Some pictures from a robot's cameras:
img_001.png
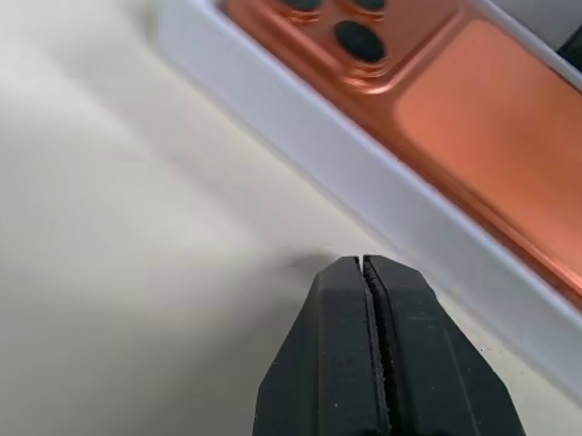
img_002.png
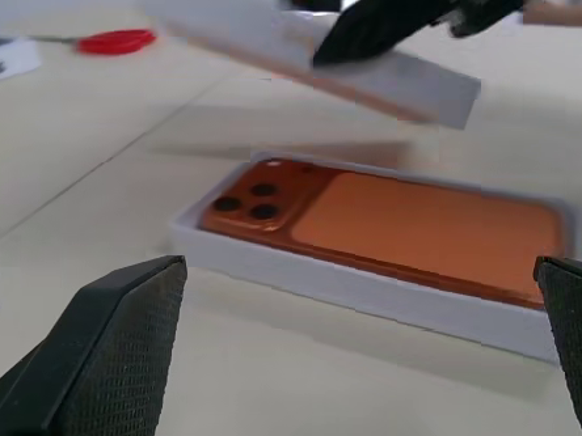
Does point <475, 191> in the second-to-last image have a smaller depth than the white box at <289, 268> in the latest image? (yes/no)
Yes.

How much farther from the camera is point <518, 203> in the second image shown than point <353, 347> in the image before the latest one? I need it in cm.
17.5 cm.

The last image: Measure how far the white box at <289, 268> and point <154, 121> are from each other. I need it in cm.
About 22.2 cm.

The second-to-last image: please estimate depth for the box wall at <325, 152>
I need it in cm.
About 11.0 cm.

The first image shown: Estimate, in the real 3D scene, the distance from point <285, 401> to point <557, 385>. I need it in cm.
About 7.8 cm.

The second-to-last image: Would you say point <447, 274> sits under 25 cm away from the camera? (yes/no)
Yes.

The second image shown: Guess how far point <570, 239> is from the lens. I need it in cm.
About 21.4 cm.

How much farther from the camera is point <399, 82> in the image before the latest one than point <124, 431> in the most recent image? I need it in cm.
4.4 cm.

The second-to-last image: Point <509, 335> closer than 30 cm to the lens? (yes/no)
Yes.

